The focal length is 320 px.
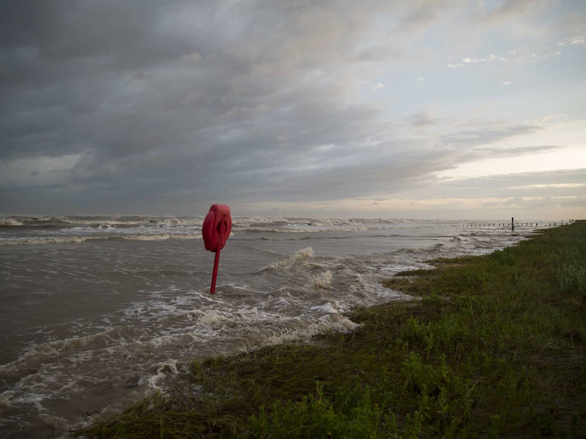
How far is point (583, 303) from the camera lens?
5.91 metres

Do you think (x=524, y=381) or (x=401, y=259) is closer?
(x=524, y=381)

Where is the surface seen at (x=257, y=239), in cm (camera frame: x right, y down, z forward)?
(-316, 181, 2822)

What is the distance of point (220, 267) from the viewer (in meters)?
12.6

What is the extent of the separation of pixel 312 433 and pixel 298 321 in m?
3.69

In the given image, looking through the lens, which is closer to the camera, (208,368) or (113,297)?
(208,368)

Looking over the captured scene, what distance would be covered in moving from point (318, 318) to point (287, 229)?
3823cm

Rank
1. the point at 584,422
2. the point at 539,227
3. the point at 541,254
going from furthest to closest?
the point at 539,227, the point at 541,254, the point at 584,422

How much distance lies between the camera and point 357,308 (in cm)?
699

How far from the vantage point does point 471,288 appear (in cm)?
786

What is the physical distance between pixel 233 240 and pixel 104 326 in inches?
830

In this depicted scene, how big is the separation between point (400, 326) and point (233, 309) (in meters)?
3.63

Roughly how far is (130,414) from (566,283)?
889cm

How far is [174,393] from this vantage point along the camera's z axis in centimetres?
346

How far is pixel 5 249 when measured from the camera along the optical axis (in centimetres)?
1591

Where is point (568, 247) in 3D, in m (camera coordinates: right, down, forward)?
(11.53, 1.19, 13.46)

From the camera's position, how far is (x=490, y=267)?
35.3 feet

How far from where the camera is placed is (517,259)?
1193 cm

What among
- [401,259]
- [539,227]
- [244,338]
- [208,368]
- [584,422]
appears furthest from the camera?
[539,227]

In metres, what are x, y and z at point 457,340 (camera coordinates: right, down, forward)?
(2.35, 1.74, 4.57)

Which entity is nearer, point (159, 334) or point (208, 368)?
point (208, 368)

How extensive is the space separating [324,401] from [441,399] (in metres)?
1.05

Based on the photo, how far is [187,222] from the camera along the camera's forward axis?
168ft
